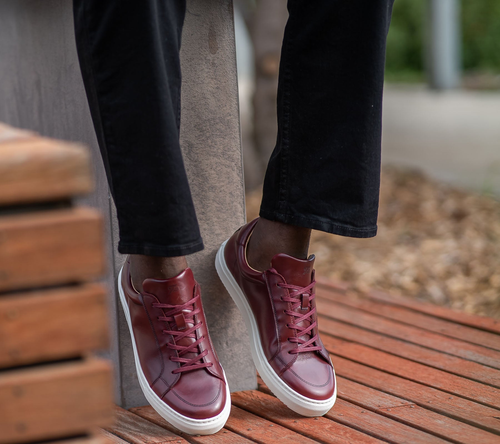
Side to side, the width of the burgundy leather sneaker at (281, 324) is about 0.10 m.
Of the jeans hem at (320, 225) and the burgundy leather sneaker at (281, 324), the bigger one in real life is the burgundy leather sneaker.
